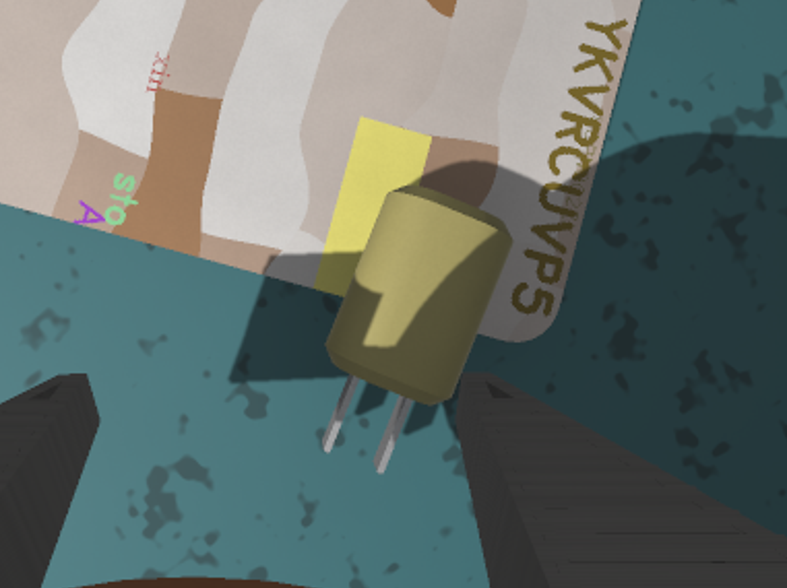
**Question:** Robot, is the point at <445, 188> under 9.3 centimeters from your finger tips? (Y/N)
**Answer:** Y.

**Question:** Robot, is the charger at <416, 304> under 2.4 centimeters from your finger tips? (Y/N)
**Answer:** N.

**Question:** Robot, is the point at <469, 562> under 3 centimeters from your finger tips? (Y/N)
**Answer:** N.

